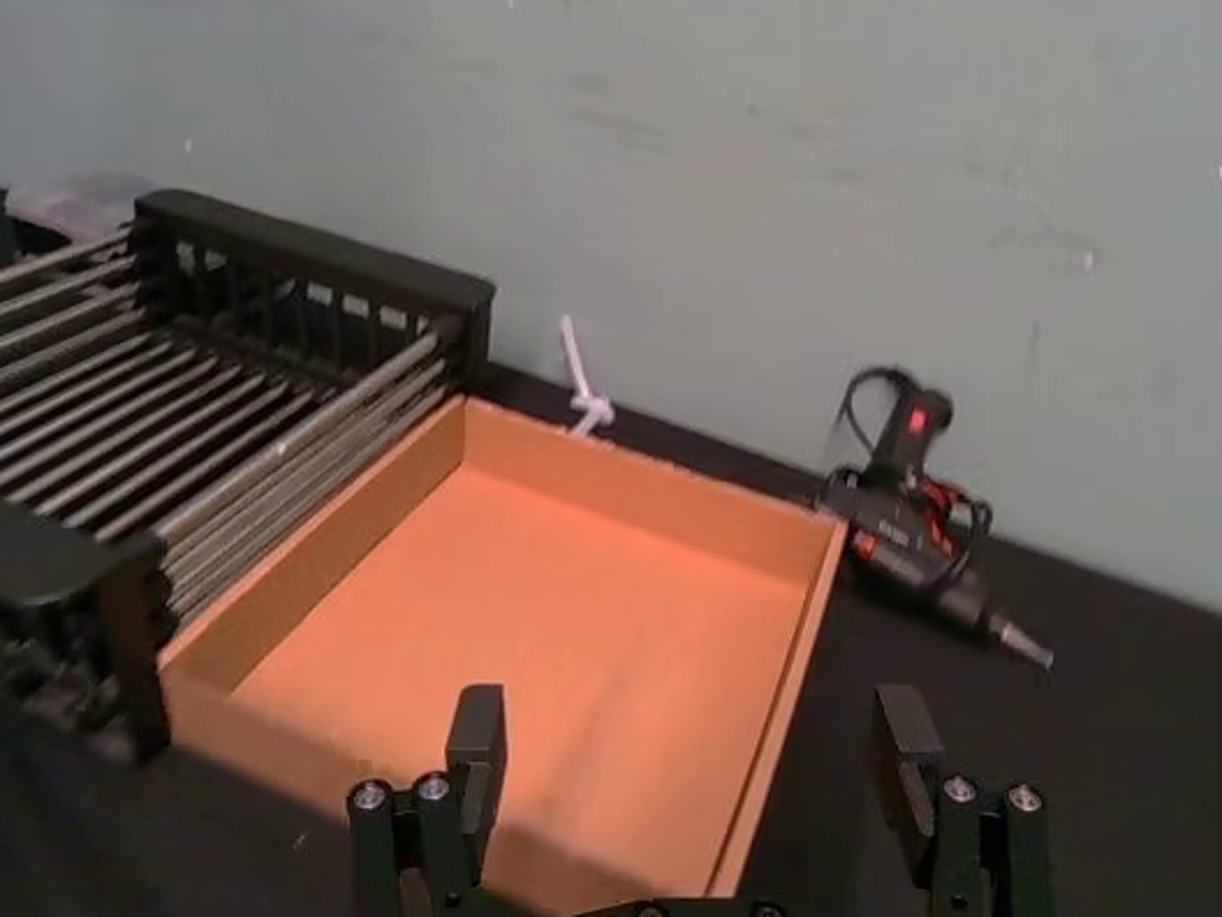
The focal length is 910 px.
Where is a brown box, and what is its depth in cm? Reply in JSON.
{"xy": [639, 598], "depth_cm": 41.1}
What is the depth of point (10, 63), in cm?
63.9
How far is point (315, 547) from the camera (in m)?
0.37
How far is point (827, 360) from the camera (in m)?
0.50
